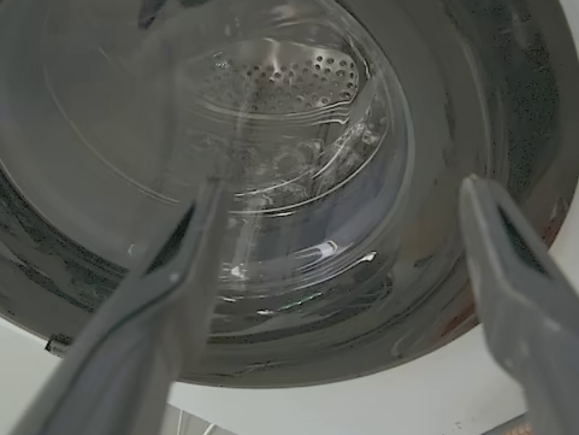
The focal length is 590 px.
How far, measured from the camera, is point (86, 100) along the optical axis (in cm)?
44.4

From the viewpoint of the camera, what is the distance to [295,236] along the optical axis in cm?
51.1

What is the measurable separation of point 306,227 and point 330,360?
12.1cm

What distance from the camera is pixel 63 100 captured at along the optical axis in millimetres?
441

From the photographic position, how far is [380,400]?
63.4 cm

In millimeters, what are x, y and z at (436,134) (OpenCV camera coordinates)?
(94, -54, 376)

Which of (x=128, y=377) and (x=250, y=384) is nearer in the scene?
(x=128, y=377)

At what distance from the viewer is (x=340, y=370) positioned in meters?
0.536

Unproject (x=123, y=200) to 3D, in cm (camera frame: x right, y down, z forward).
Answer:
(-13.8, -1.6, 51.0)

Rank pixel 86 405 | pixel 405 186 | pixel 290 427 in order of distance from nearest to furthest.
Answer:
pixel 86 405
pixel 405 186
pixel 290 427

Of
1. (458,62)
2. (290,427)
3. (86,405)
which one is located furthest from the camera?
(290,427)

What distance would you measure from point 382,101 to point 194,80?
5.41 inches

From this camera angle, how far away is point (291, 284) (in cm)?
50.9

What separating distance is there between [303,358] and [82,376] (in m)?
0.471

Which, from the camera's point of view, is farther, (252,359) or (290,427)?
(290,427)

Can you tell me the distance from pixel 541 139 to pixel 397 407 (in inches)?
15.23

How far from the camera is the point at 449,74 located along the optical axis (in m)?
0.338

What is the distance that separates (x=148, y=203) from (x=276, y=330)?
0.154 m

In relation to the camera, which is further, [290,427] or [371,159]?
[290,427]

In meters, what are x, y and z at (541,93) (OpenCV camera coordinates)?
(0.142, -0.071, 0.324)

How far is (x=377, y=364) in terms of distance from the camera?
0.519 m

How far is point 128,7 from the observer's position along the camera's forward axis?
15.06 inches

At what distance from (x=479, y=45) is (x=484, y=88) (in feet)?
0.100
